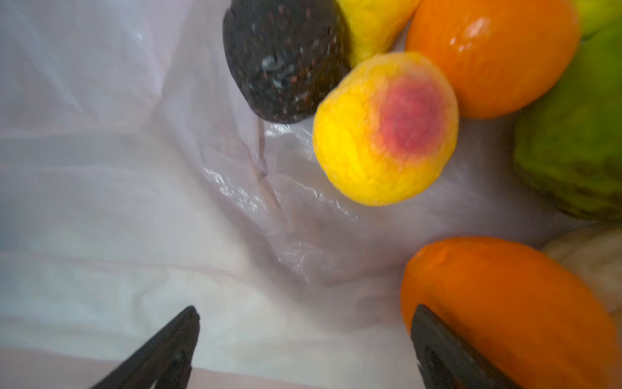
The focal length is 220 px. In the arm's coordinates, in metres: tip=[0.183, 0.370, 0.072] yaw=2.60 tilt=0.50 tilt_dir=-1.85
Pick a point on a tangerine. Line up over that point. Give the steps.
Tangerine: pixel (502, 46)
Where the gripper would land: (314, 274)
Offset right in the picture ~ 0.071 m
Offset up in the picture ~ 0.096 m
Picture right, in the arm's axes = (cos(yaw), sin(yaw)) = (cos(2.60), sin(2.60)) = (-0.857, 0.516)
Picture up, in the arm's axes = (-sin(yaw), cos(yaw)) = (-0.516, -0.857)
Move = offset right * picture right + offset up * picture up = 0.071 * (-0.857, 0.516) + 0.096 * (-0.516, -0.857) = (-0.110, -0.046) m
New position = tip + move = (0.183, 0.370) + (-0.110, -0.046) = (0.073, 0.324) m
Length of the move = sqrt((-0.110)**2 + (-0.046)**2) = 0.119 m
Lined up to begin with (within 0.02 m)? 0.119 >= 0.02, so no
